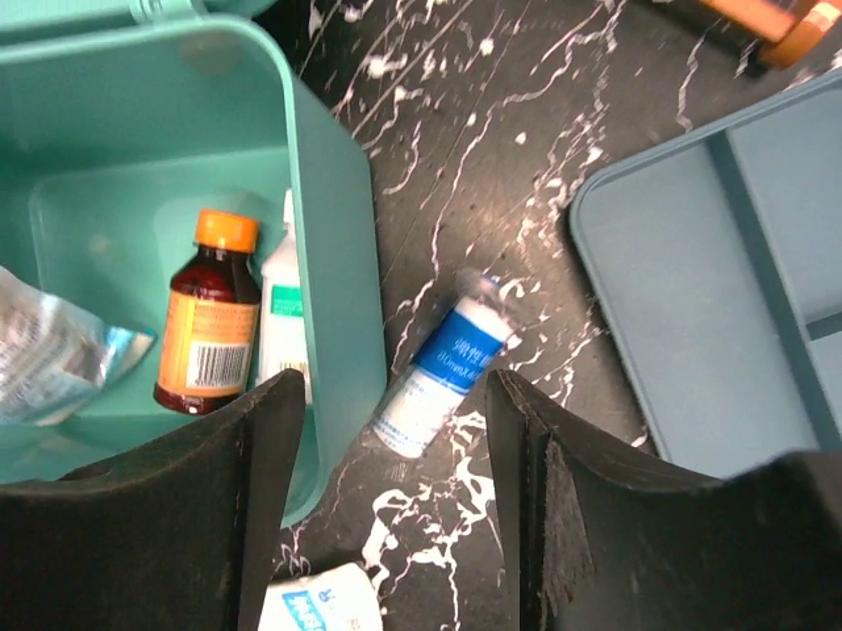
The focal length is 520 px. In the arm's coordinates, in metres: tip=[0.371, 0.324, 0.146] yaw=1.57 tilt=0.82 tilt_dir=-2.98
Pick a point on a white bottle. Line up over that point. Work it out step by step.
White bottle: at (282, 308)
Spot straight below the gripper: (436, 340)
Gap right in the image ≈ -0.069 m
Gap up in the image ≈ 0.016 m
Image right, in the arm's axes = (cos(yaw), sin(yaw)) = (cos(1.57), sin(1.57)) = (0.001, 1.000)
Image up, in the arm's axes = (-sin(yaw), cos(yaw)) = (-1.000, 0.001)
Move = gap right × image right + gap up × image up = -0.069 × (0.001, 1.000) + 0.016 × (-1.000, 0.001) = (-0.016, -0.069) m
Goal = tip + move = (0.371, 0.324) + (-0.016, -0.069) = (0.355, 0.255) m
Distance to move = √((-0.016)² + (-0.069)²) = 0.071 m
Lined up before moving (within 0.02 m)? 0.071 ≥ 0.02, so no
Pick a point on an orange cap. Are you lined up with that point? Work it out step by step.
Orange cap: at (224, 230)
Spot straight below the gripper: (436, 340)
Gap right in the image ≈ -0.100 m
Gap up in the image ≈ 0.052 m
Image right, in the arm's axes = (cos(yaw), sin(yaw)) = (cos(1.57), sin(1.57)) = (0.001, 1.000)
Image up, in the arm's axes = (-sin(yaw), cos(yaw)) = (-1.000, 0.001)
Move = gap right × image right + gap up × image up = -0.100 × (0.001, 1.000) + 0.052 × (-1.000, 0.001) = (-0.052, -0.100) m
Goal = tip + move = (0.371, 0.324) + (-0.052, -0.100) = (0.319, 0.224) m
Distance to move = √((-0.052)² + (-0.100)²) = 0.113 m
Lined up (within 0.02 m)? 0.113 ≥ 0.02, so no
